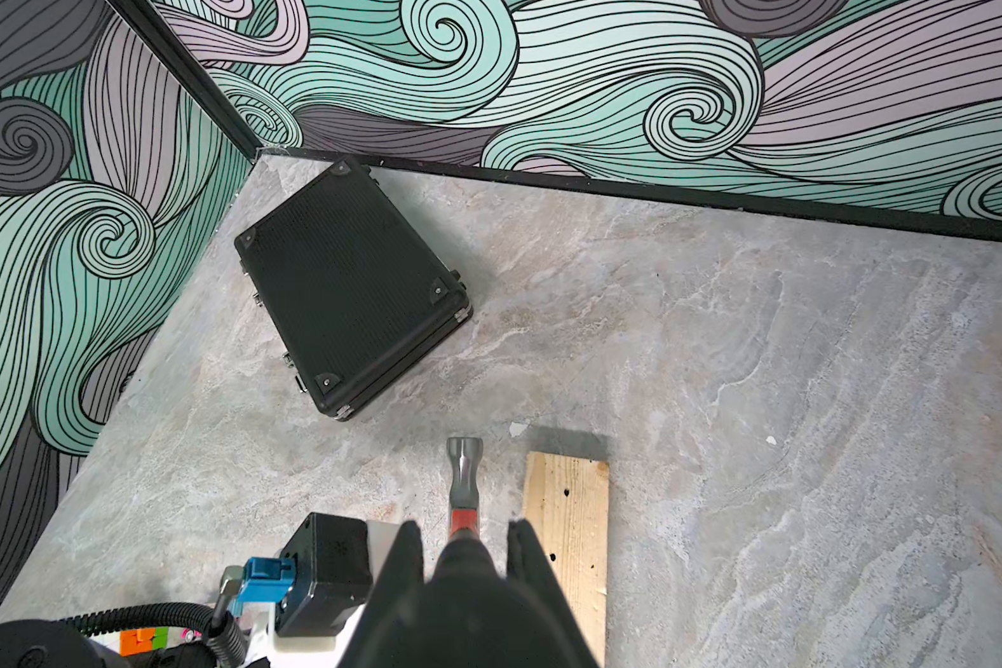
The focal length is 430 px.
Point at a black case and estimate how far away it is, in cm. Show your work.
Location: (365, 299)
Edge pixels: (281, 336), (413, 230)
Apparent size = √((413 − 281)² + (336 − 230)²) = 169 px
Actual size ≈ 20.4 cm
Distance = focal length × actual size / apparent size = 430 × 20.4 / 169 = 51.9 cm
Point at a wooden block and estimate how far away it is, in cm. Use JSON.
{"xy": [563, 482], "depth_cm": 40.5}
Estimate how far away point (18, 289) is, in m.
0.55
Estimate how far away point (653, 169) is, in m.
0.57
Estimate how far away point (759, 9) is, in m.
0.39
